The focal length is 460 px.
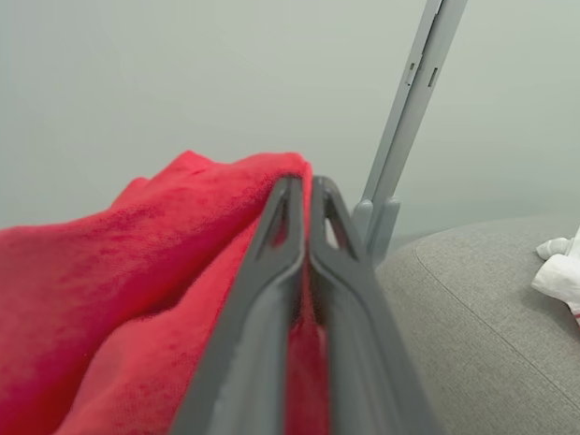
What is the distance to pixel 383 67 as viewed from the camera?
690mm

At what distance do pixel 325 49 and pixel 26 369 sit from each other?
1.934 ft

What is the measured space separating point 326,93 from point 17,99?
40.0 cm

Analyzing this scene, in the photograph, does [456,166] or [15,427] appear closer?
[15,427]

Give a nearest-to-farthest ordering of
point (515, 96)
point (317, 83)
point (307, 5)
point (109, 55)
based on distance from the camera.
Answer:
point (109, 55) < point (307, 5) < point (317, 83) < point (515, 96)

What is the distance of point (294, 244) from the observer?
0.083 metres

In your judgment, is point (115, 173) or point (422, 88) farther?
point (422, 88)

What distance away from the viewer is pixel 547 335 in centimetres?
44.2

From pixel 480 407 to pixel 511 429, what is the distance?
0.102ft

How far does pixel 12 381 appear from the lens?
106mm

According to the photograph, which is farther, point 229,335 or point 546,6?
point 546,6

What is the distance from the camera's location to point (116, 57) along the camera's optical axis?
49.1cm

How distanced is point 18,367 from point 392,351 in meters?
0.087

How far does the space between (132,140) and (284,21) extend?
0.245 m

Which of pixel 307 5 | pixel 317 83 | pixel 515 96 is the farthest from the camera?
pixel 515 96

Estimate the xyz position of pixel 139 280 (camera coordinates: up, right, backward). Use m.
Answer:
(-0.014, -0.033, -0.103)

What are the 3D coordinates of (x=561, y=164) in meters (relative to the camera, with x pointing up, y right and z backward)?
(0.133, 0.684, -1.127)

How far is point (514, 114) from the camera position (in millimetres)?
918

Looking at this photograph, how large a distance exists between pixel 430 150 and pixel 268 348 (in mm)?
839

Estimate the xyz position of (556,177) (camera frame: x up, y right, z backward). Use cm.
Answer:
(10.2, 68.0, -114.9)

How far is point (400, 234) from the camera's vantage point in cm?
94.5

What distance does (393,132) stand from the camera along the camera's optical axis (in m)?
0.782

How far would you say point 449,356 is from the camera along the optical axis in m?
0.469
